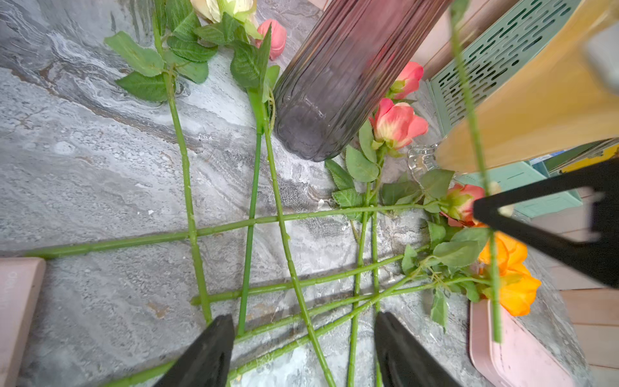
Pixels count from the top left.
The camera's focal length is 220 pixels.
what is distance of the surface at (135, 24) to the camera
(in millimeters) approx. 187 mm
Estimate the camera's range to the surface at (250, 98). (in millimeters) approx. 240 mm
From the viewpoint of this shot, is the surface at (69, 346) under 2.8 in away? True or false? false
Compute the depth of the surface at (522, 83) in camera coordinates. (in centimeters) approx. 23.6 cm
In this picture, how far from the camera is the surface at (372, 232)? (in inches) approx. 10.3 in
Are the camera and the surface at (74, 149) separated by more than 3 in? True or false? true
